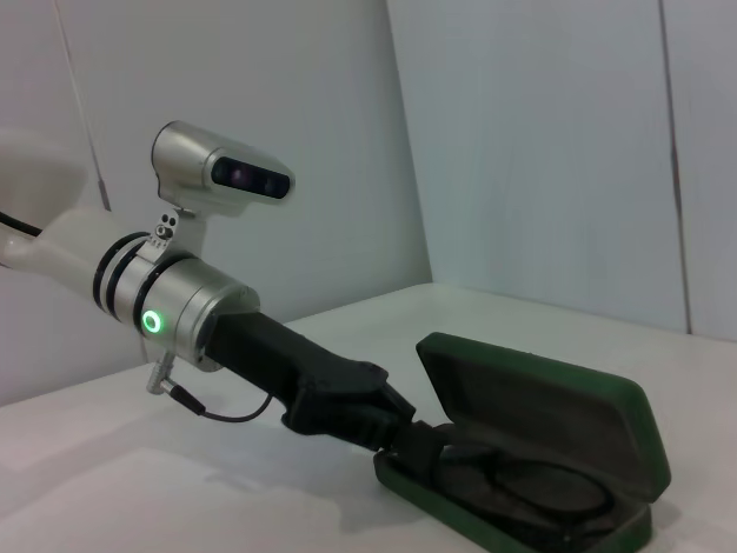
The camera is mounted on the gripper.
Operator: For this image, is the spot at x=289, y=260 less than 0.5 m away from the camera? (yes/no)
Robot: no
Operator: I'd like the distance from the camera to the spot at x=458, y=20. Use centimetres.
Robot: approximately 78.5 cm
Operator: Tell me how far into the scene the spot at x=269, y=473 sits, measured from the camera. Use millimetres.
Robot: approximately 496 mm
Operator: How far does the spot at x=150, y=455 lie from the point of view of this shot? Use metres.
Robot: approximately 0.558 m
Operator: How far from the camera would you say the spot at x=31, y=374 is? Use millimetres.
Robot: approximately 750 mm
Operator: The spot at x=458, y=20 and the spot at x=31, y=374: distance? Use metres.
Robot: approximately 0.590 m
